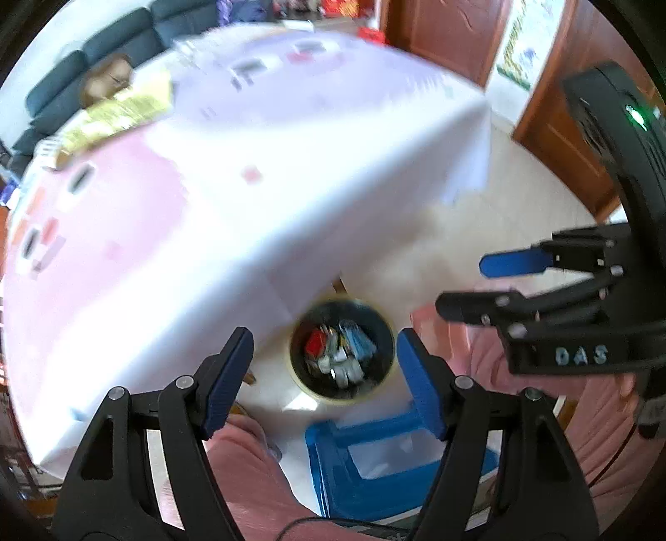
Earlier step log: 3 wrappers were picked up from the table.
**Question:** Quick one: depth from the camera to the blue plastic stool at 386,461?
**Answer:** 59.2 centimetres

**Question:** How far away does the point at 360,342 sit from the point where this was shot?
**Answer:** 68.5 centimetres

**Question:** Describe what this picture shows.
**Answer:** A black gripper with blue pads is held near a table with a white and pastel cartoon-patterned cover, with a round bin of rubbish and a blue plastic stool on the floor below.

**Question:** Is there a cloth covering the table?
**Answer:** Yes, there is.

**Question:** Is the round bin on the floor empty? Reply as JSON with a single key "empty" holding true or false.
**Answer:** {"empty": false}

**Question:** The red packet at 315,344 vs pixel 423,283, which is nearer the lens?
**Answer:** the red packet at 315,344

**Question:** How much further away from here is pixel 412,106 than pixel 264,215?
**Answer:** 5.4 centimetres

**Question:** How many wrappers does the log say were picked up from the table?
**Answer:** 3 wrappers

